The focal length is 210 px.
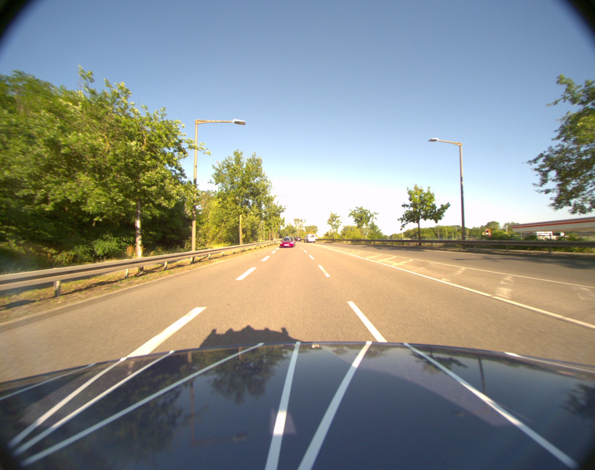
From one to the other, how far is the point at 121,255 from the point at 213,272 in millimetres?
9077

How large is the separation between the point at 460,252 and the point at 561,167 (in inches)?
272

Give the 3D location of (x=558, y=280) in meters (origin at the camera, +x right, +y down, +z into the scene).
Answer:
(8.33, 1.37, 6.69)

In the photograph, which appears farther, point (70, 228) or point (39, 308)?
point (70, 228)

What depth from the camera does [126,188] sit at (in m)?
7.38

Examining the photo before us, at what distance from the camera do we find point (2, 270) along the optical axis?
27.5 ft

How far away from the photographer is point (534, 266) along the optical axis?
9172 mm

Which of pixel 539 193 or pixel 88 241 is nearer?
pixel 539 193

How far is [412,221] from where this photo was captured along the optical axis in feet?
73.7

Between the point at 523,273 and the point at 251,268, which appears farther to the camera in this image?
the point at 251,268

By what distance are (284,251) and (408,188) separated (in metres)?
14.3

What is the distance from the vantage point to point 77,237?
12.3 m

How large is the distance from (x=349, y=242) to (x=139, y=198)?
108 ft

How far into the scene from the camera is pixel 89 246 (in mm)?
11710

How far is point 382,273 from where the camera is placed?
28.9 ft

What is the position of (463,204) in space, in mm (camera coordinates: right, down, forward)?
(12771, -2573, 16202)

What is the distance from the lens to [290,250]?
24.2 metres

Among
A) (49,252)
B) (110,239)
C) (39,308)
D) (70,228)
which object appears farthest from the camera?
(110,239)

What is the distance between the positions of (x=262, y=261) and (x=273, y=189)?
9.23 metres

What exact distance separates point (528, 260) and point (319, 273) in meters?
11.6

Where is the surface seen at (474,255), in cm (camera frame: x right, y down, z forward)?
(1154, 121, 1369)

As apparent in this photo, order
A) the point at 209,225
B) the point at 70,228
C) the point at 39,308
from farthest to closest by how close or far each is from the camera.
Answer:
1. the point at 209,225
2. the point at 70,228
3. the point at 39,308

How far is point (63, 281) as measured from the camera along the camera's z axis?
5183 mm
